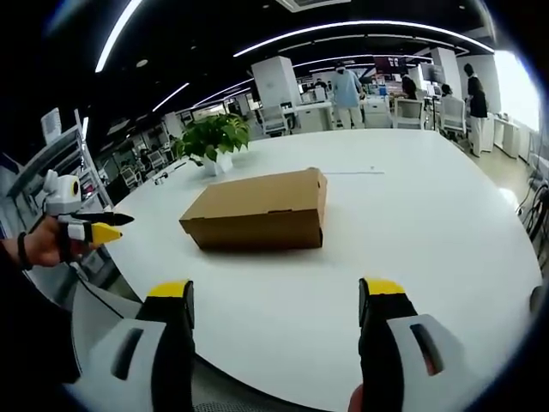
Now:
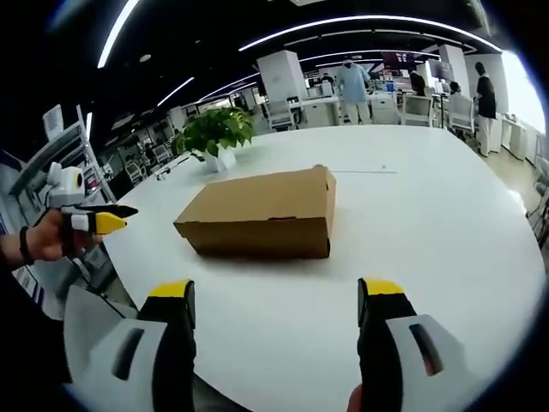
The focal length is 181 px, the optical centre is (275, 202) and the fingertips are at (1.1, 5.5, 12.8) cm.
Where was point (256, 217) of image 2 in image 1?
[256, 211]
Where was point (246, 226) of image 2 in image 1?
[247, 220]
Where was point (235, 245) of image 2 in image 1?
[236, 239]
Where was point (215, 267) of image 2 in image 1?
[217, 260]
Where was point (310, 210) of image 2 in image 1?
[305, 204]
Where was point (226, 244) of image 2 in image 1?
[228, 238]
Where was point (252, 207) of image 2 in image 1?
[252, 203]
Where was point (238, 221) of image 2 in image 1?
[241, 215]
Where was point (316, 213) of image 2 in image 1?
[310, 205]
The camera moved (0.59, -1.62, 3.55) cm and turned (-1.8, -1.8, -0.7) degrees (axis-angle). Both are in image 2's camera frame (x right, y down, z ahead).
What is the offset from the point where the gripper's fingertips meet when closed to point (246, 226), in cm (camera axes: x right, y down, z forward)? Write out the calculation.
Match in image 1: (247, 220)
Lens distortion: small
Corrected for the turn = (247, 220) rotated by (1.8, 1.8, 0.7) degrees = (253, 214)
Parallax in y = 214 - 226 = -12 px
Pixels from centre = 214 - 202 = 12 px
Depth = (focal length * move down - pixels from centre * move ahead) / parallax = (181 * (-1.62) - 12 * 3.55) / (-12) = (-293.22 - 42.6) / (-12) = -335.82 / (-12) = 28.0 cm
Right of the camera = (x - centre x) * depth / focal length = (246 - 275) * 28.0 / 181 = -4.5 cm
Down from the camera = (y - centre y) * depth / focal length = (226 - 202) * 28.0 / 181 = 3.7 cm
Offset = (right, down, depth) - fingertips = (-4.5, 3.7, 28.0) - (1.1, 5.5, 12.8) = (-5.6, -1.8, 15.2) cm
Between the fingers? no
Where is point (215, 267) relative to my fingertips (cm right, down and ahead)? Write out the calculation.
Match in image 1: (217, 260)
Lens distortion: too large to triangulate
Depth by eye: about 32.7 cm
Right of the camera: about -11.7 cm
Down from the camera: about 12.7 cm
Offset = (right, down, depth) - fingertips = (-11.7, 12.7, 32.7) - (1.1, 5.5, 12.8) = (-12.8, 7.2, 19.9) cm
Between the fingers? no
